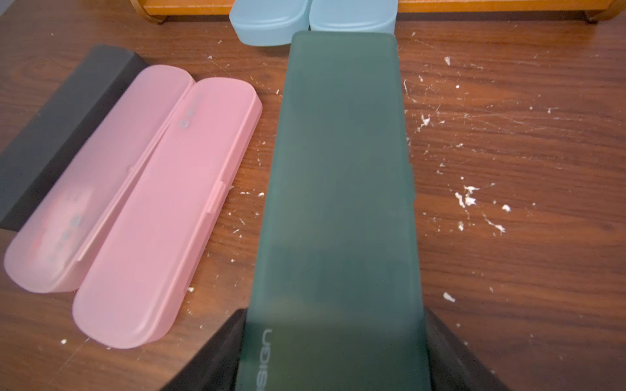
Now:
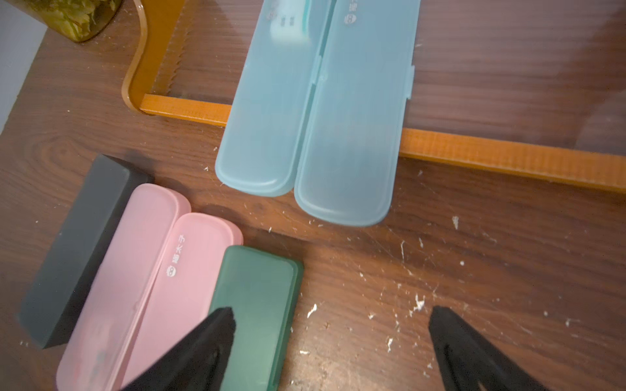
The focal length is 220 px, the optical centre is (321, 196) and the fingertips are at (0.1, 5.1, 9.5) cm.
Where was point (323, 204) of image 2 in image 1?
[337, 21]
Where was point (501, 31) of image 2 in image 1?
out of view
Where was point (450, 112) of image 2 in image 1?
out of view
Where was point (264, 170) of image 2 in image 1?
[278, 12]
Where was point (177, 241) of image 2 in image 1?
[194, 99]
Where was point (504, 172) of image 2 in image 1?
[480, 7]
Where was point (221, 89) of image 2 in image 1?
out of view
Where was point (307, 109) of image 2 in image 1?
out of view
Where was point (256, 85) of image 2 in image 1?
out of view
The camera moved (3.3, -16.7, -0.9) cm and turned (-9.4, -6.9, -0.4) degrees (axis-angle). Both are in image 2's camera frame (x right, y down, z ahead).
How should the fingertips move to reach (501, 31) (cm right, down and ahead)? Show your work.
In image 1: out of view, so can't triangulate
Depth by eye ≈ 18.6 cm
Right of the camera ≈ 15.2 cm
Down from the camera ≈ -13.1 cm
From the fingertips = (right, down, depth) − fingertips = (15.2, -13.1, 18.6) − (0.1, 5.1, 9.5) = (15.1, -18.2, 9.1) cm
Would closing now pinch that exact spot? no
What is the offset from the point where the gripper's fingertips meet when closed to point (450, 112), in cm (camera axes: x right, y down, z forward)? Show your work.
In image 1: out of view, so can't triangulate
Depth by eye ≈ 18.6 cm
Right of the camera ≈ 10.9 cm
Down from the camera ≈ -6.7 cm
From the fingertips = (right, down, depth) − fingertips = (10.9, -6.7, 18.6) − (0.1, 5.1, 9.5) = (10.8, -11.8, 9.1) cm
Would closing now pinch that exact spot? no
